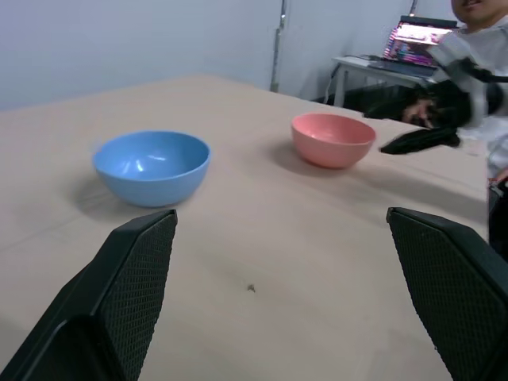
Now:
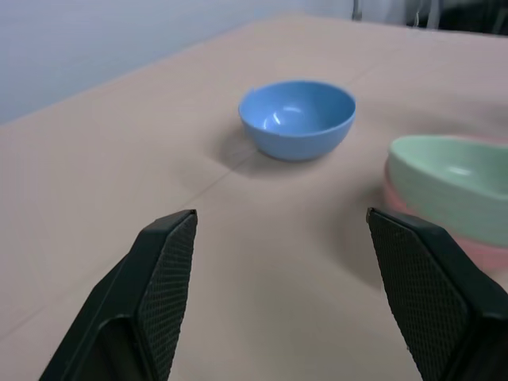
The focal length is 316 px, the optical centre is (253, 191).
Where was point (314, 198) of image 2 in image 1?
hidden
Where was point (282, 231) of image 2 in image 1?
hidden
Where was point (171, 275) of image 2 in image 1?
on the gripper
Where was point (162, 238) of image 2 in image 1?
on the gripper
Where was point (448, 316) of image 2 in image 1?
on the gripper
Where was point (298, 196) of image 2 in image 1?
hidden
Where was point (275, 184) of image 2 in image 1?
hidden
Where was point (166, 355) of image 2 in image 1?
on the gripper
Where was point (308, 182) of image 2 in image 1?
hidden
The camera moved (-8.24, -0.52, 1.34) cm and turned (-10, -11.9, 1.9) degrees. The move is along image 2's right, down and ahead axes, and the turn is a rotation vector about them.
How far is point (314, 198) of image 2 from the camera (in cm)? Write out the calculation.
Same point in image 1: hidden, so can't triangulate
Estimated depth: about 30.9 cm
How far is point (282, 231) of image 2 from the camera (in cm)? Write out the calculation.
Same point in image 1: hidden, so can't triangulate
Estimated depth: about 28.2 cm
